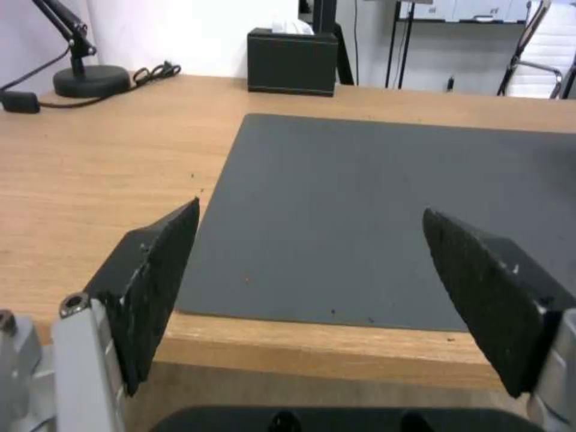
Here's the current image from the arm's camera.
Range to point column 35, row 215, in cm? about 29.3 centimeters
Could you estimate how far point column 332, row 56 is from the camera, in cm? about 64.1 centimeters
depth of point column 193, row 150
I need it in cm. about 42.7 centimeters
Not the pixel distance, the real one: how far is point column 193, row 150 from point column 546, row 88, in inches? about 96.8 inches
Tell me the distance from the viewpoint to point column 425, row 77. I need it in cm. about 288.4 centimeters
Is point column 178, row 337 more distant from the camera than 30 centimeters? no
